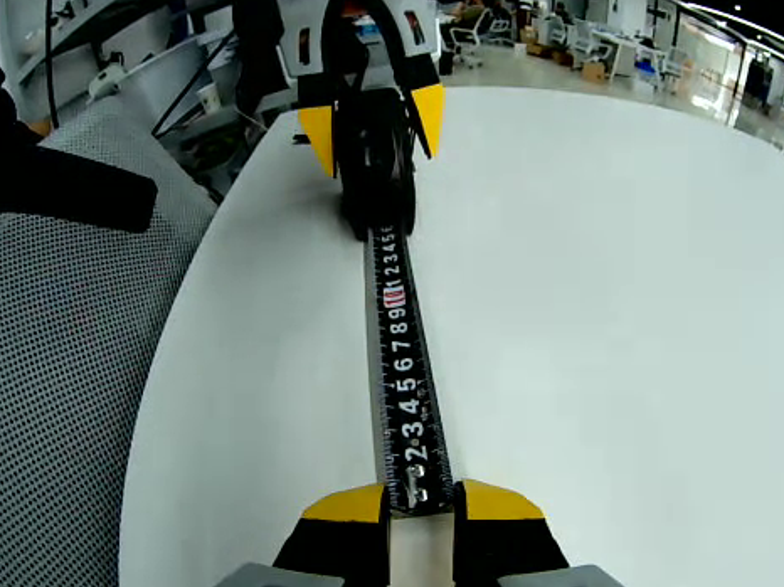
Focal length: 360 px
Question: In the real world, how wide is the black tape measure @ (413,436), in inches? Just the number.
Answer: 0.9

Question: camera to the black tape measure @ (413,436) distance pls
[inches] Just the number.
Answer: 5.1

